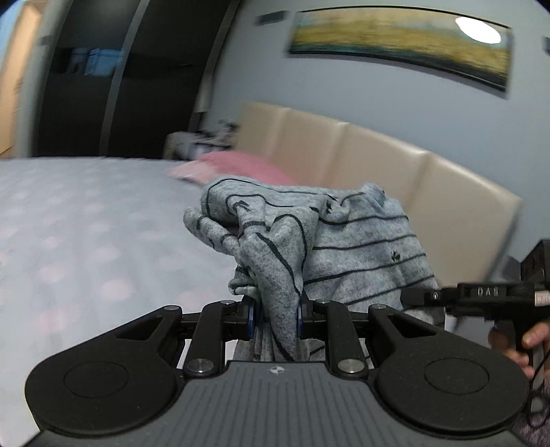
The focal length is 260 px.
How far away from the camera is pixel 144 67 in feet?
5.750

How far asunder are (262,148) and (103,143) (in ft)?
4.954

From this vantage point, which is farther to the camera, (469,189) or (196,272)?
(469,189)

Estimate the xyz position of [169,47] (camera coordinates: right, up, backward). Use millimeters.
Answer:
(-1025, 1728, -1792)

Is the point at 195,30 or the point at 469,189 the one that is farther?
the point at 195,30

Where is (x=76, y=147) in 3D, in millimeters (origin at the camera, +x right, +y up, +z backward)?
(-1796, 742, -1660)

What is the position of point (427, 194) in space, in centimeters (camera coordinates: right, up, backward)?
(59.6, 14.7, -90.2)

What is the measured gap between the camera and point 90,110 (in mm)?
1609

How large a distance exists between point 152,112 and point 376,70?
1.955 metres

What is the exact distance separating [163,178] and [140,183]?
0.530 feet

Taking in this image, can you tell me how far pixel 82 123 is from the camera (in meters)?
1.609

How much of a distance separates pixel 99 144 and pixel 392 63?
2341 mm

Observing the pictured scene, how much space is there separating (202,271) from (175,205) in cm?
43.9

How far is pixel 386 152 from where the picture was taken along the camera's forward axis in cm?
101.9

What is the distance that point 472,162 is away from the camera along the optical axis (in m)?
0.812

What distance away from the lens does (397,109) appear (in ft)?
3.376

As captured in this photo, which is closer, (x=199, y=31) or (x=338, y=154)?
(x=338, y=154)

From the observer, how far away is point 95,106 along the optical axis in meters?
1.623

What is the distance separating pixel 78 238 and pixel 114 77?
1.934m

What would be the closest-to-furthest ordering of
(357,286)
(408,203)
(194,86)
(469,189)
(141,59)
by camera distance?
1. (357,286)
2. (469,189)
3. (408,203)
4. (141,59)
5. (194,86)

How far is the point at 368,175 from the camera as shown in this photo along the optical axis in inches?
43.35

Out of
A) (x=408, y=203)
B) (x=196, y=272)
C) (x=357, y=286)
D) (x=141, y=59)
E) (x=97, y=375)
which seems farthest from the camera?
(x=141, y=59)

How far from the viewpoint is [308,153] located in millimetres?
1380
